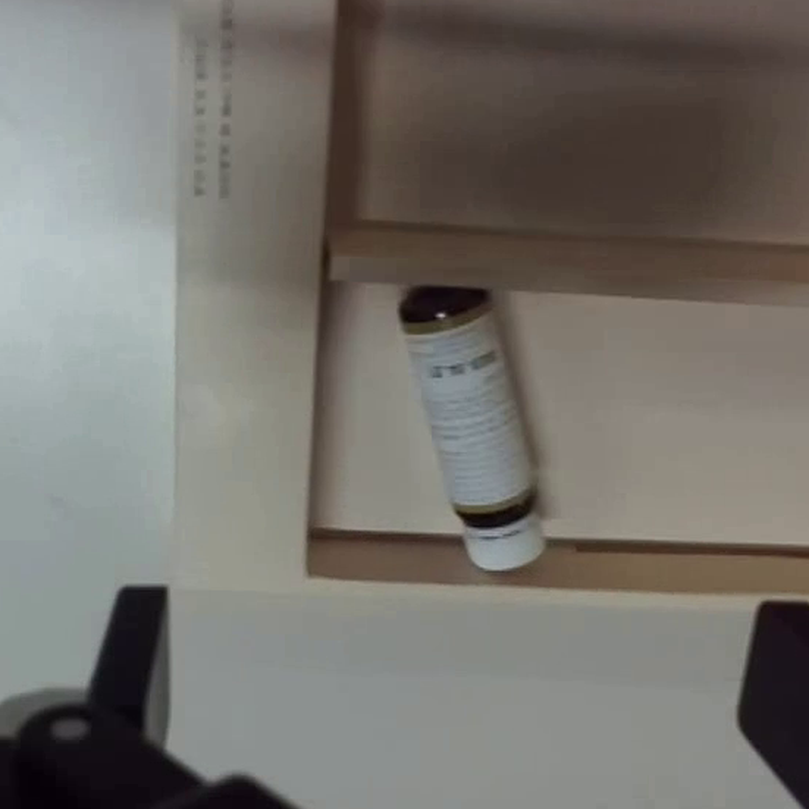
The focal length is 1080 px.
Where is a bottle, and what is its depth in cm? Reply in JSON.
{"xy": [448, 319], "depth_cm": 27.3}
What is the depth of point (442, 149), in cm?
26.9
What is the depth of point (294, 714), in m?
0.349
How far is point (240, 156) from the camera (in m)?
0.250
